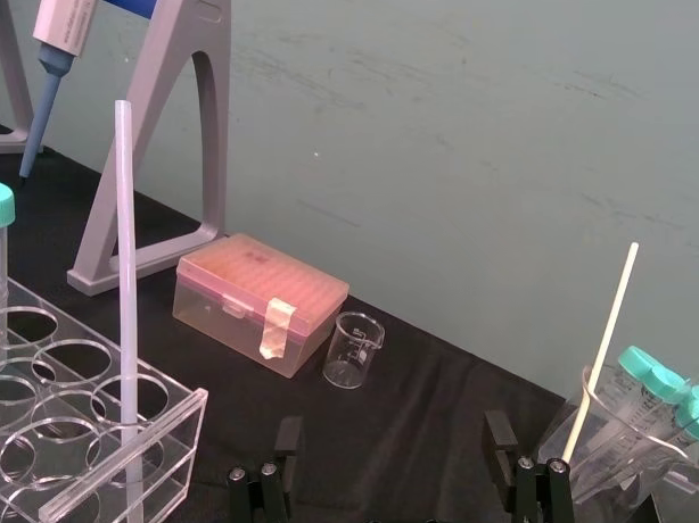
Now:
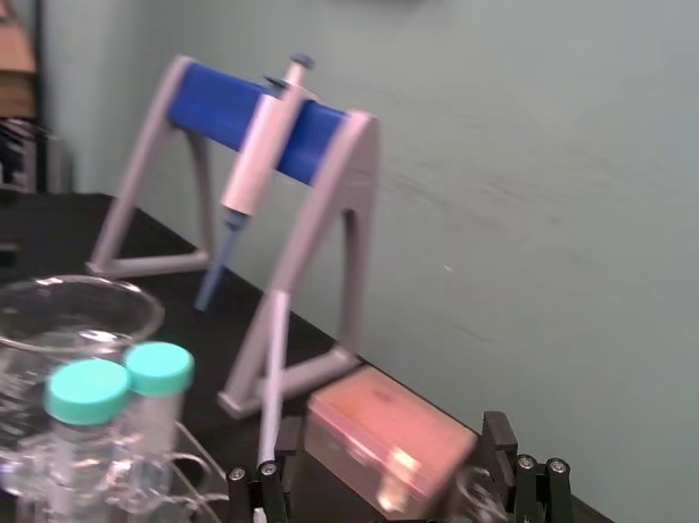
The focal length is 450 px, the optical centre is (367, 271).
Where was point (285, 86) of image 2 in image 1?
out of view
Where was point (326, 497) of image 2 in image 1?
[204, 357]
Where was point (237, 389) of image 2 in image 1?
[88, 263]
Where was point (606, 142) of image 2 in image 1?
[463, 16]
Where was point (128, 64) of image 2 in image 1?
out of view
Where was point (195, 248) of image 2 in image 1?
[11, 130]
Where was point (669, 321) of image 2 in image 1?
[513, 191]
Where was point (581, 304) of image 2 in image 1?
[440, 181]
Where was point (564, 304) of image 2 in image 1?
[425, 182]
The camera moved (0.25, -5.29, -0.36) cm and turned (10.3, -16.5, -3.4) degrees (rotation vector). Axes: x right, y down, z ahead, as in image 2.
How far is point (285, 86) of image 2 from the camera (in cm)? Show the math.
Match in image 1: out of view, so can't triangulate
Depth ~ 37.5 cm
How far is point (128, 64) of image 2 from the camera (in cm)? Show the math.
Match in image 1: out of view, so can't triangulate
Depth ~ 125.2 cm
